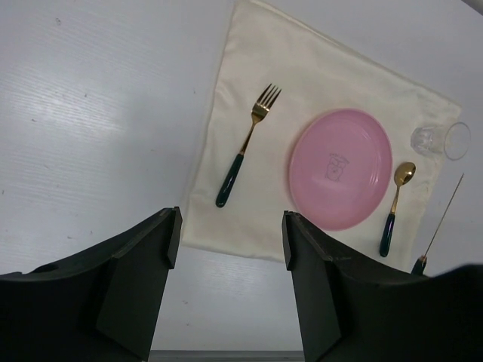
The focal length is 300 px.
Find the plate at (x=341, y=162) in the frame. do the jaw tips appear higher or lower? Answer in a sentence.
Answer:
The jaw tips are lower in the frame.
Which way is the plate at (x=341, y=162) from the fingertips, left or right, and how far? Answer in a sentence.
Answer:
The TCP must translate sideways to align with the plate at (x=341, y=162), by 17.1 centimeters right.
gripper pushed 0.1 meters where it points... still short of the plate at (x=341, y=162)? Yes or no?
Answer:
yes
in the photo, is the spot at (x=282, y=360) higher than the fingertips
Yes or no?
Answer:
No.
